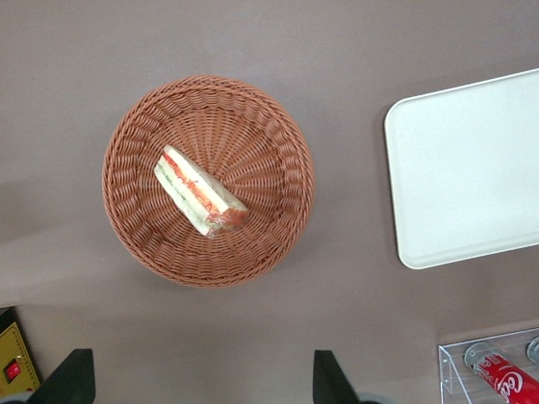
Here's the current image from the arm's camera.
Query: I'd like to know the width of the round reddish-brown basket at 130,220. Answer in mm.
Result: 289 mm
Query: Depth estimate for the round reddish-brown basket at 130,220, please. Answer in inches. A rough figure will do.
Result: 21 in
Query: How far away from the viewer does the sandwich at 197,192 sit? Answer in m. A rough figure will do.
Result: 0.47 m
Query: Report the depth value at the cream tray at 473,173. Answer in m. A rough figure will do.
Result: 0.57 m
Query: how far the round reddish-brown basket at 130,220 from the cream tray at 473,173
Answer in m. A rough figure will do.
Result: 0.52 m
